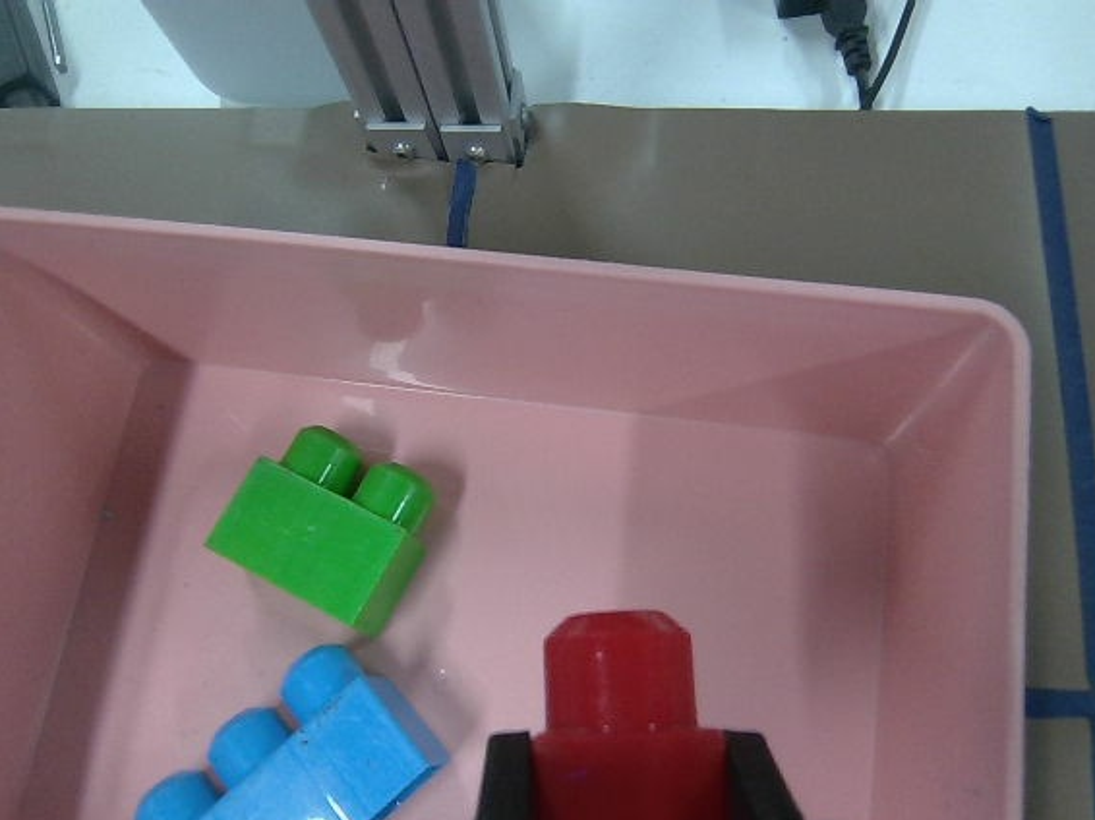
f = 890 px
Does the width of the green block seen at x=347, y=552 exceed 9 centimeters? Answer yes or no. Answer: No.
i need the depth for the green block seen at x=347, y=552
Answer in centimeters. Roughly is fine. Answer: 32
